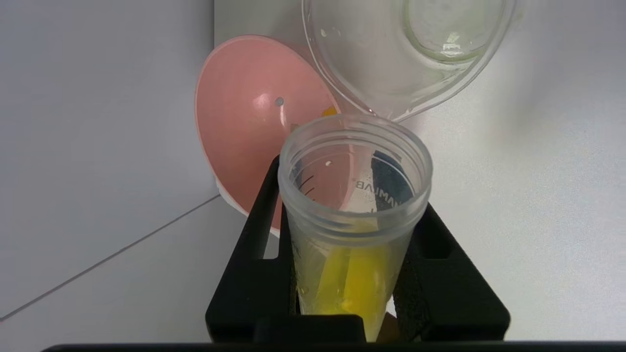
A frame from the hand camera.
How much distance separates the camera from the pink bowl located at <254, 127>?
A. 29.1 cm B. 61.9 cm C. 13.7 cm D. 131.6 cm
A
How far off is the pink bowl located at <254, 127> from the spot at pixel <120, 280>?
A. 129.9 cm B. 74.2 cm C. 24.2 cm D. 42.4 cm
C
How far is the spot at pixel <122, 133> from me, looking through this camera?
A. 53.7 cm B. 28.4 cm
B
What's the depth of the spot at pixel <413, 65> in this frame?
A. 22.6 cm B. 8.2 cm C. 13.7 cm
A
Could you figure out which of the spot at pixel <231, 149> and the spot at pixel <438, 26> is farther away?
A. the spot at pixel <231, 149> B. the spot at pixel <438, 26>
A
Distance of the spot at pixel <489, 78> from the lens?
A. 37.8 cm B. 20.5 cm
B
